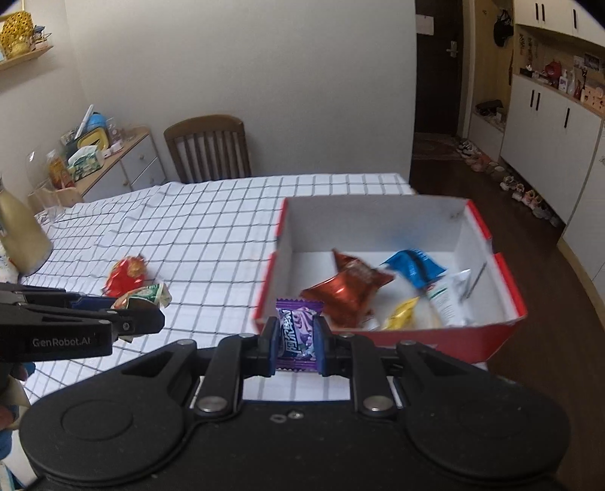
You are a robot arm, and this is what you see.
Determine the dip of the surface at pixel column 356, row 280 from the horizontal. about 23°
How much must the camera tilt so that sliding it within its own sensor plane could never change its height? about 47°
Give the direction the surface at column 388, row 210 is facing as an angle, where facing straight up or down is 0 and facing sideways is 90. about 85°
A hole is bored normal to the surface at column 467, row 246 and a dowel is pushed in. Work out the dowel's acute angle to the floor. about 2°
